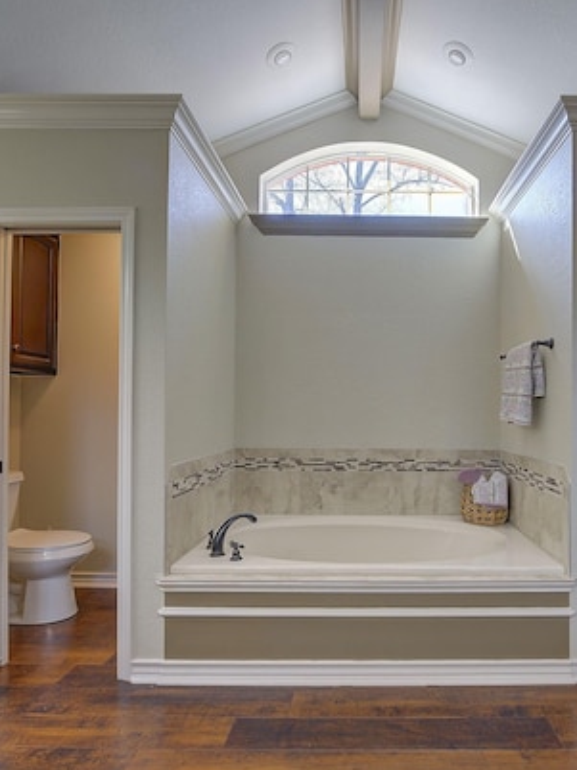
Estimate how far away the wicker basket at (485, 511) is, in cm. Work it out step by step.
Edges: (460, 495), (507, 521)
Actual span ≈ 30.6 cm
Span in pixels = √((507 - 460)² + (521 - 495)²) = 54 px
Focal length ≈ 600 px
Depth = focal length × actual span / span in pixels = 600 × 30.6 / 54 = 340.0 cm
